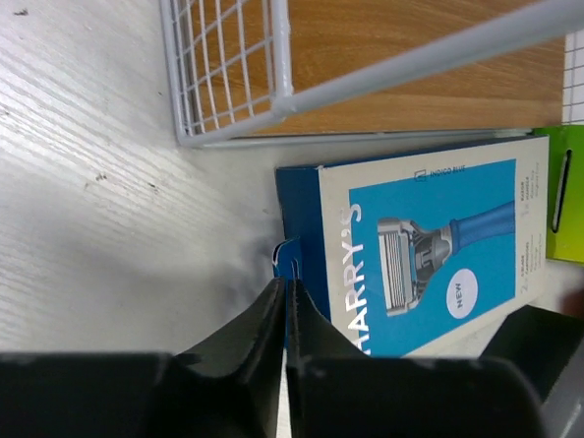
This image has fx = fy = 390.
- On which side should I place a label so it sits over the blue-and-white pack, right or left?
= right
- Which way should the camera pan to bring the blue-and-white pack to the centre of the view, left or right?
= right
